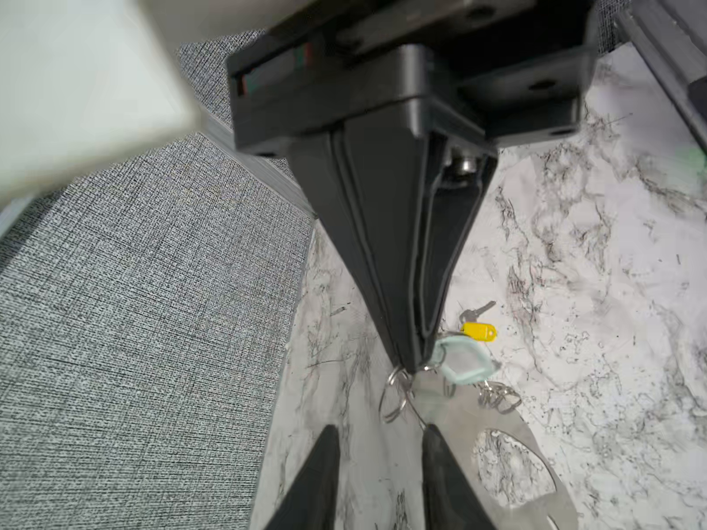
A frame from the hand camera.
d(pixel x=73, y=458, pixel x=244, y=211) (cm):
50.0
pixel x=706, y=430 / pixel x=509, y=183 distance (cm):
34.5
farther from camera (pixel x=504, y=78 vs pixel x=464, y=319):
pixel x=464, y=319
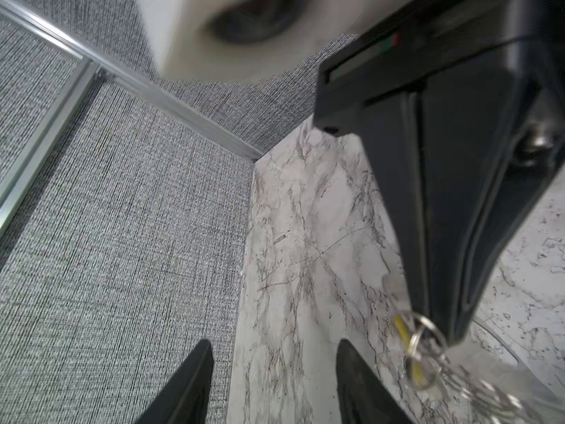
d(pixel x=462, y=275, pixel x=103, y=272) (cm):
57.7
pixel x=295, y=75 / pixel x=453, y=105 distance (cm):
60.9
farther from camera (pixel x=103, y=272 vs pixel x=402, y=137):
pixel x=103, y=272
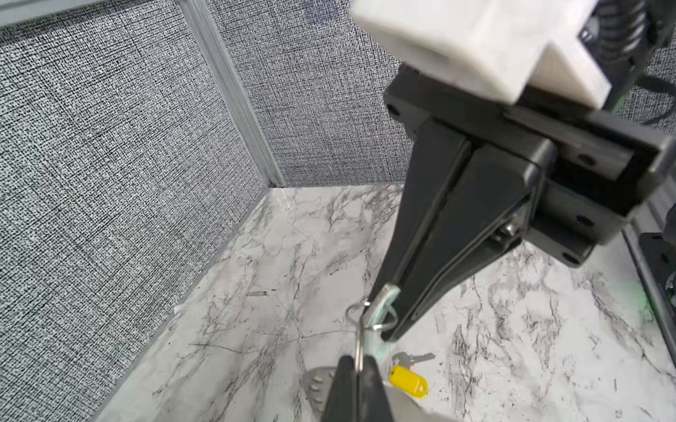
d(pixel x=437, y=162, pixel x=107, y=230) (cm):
61.0
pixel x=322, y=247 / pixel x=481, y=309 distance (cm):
29.3
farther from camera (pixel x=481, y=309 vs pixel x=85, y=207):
pixel x=85, y=207
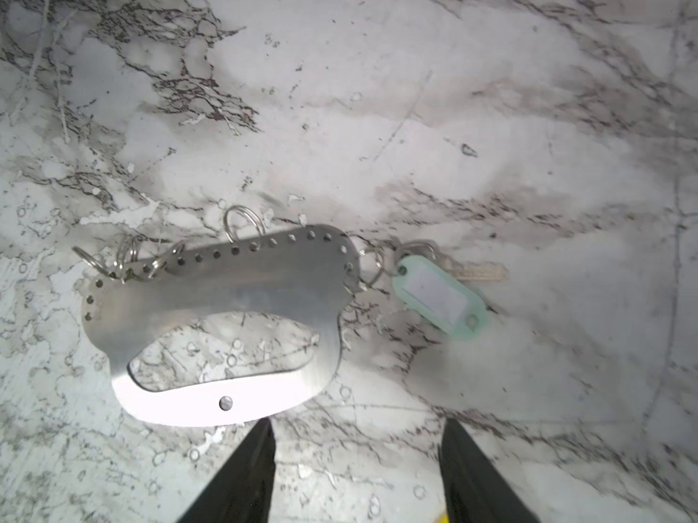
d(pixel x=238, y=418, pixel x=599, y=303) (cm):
18.1
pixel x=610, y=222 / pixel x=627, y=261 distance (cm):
1.8
